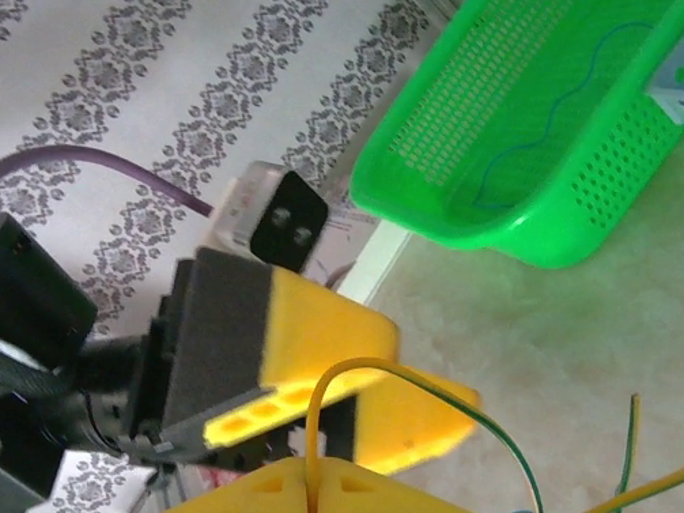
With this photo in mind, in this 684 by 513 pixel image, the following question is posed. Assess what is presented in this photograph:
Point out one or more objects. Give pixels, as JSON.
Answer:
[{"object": "green wire", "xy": [505, 437]}, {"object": "yellow-orange wire", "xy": [313, 426]}]

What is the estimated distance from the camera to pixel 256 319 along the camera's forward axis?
5.67 inches

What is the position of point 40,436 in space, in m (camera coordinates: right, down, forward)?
(-0.142, 0.085, 0.238)

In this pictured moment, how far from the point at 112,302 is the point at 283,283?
0.595 metres

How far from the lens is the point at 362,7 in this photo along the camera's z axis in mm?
740

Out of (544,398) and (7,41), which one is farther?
(7,41)

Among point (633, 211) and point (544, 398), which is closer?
point (544, 398)

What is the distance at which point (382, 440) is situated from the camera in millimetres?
223

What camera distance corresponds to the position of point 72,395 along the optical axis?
0.220 meters

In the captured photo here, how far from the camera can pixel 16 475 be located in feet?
0.734

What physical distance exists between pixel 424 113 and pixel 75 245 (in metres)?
0.439

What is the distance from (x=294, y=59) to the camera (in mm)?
714

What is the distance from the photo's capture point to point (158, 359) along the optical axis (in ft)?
0.556

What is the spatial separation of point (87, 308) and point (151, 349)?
0.080 metres

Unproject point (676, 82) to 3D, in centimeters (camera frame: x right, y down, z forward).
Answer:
(18.9, -9.8, 32.0)

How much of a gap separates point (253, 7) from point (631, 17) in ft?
1.383

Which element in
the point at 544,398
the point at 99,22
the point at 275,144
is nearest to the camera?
the point at 544,398

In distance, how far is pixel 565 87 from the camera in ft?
1.667
